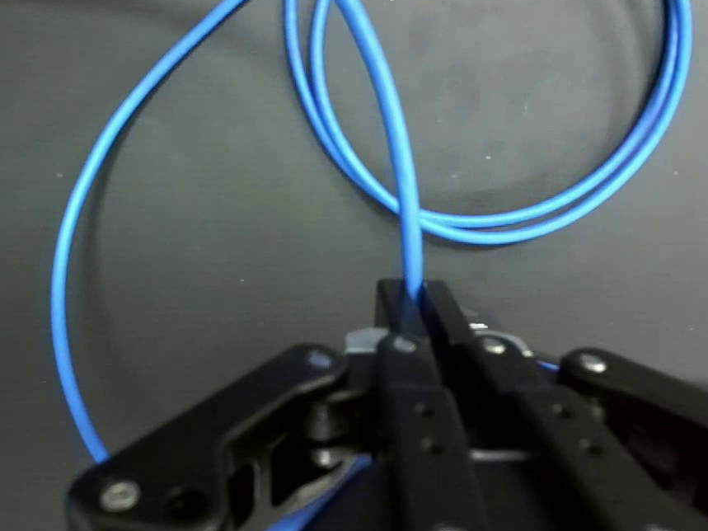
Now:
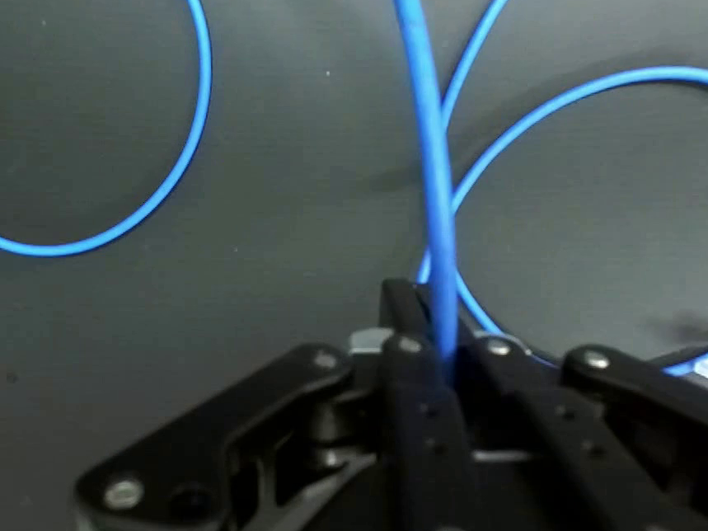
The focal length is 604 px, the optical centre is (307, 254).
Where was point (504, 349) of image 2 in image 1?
on the gripper
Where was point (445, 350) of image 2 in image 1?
on the gripper
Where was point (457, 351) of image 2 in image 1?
on the gripper
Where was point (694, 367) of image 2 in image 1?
hidden
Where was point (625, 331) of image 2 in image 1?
hidden
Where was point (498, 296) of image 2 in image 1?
hidden
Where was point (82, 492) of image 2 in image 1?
on the gripper
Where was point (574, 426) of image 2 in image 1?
on the gripper
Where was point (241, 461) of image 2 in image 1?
on the gripper
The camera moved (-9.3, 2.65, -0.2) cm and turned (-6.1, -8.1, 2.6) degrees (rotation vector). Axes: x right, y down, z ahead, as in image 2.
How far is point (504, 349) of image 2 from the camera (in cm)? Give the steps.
Match in image 1: it moves with the camera, so can't triangulate
Depth ~ 12.8 cm
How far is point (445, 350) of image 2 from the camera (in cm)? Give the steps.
Match in image 1: it moves with the camera, so can't triangulate
Depth ~ 13.6 cm
